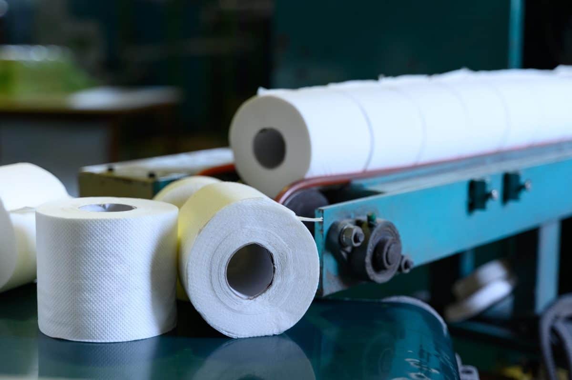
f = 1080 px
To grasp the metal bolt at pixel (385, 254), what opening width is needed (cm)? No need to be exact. 2
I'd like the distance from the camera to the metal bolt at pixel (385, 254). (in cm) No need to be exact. 90
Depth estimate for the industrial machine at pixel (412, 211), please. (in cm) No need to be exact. 97
